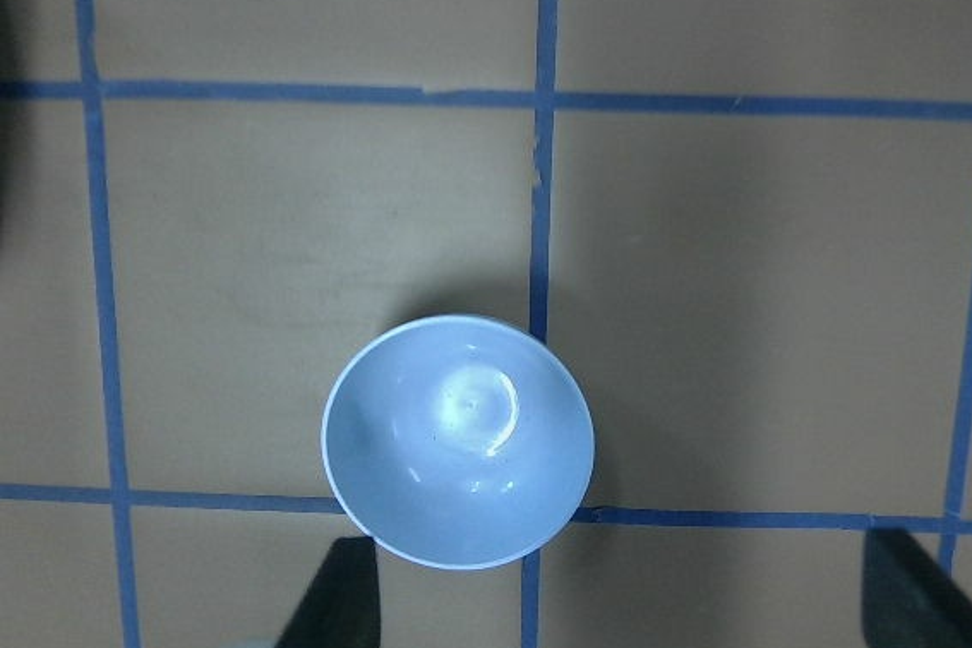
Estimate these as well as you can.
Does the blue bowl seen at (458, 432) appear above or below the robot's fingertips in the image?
above
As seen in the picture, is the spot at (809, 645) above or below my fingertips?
below
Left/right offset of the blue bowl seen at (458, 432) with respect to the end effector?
6.8 centimeters left
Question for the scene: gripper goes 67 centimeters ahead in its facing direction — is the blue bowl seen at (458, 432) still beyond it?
no
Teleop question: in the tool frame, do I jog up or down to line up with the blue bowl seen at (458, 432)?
down
